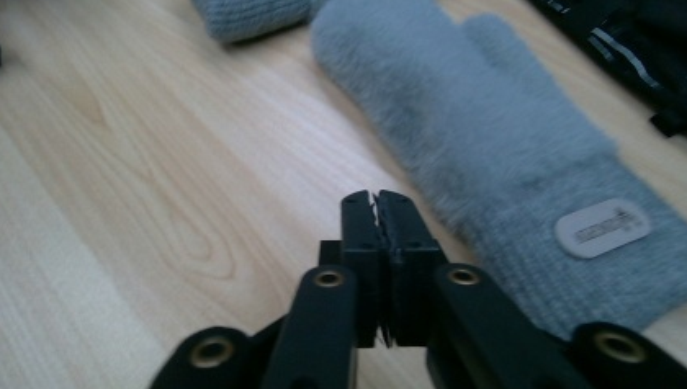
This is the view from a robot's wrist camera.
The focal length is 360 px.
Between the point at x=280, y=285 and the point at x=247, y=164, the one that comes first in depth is the point at x=280, y=285.
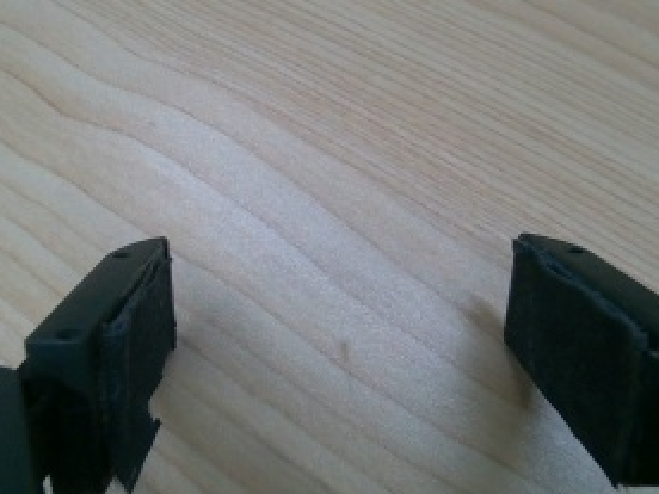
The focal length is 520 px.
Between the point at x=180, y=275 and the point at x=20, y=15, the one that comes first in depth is the point at x=180, y=275.
